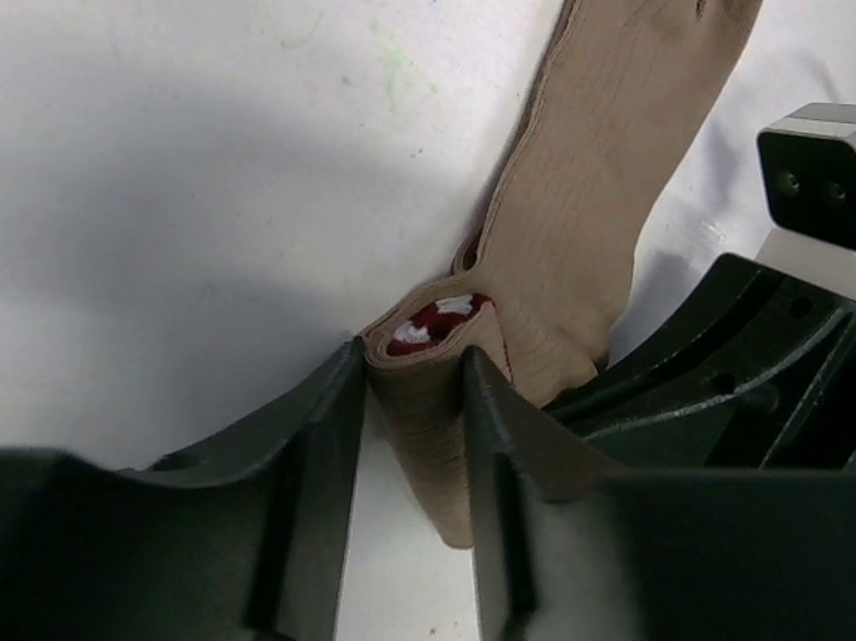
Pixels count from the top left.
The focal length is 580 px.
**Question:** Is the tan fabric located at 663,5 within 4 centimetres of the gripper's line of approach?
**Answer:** no

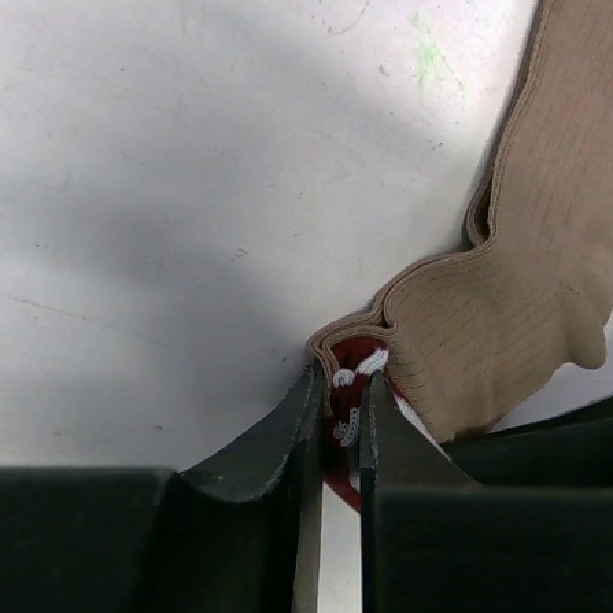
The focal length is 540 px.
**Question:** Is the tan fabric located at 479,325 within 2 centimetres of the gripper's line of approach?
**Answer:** no

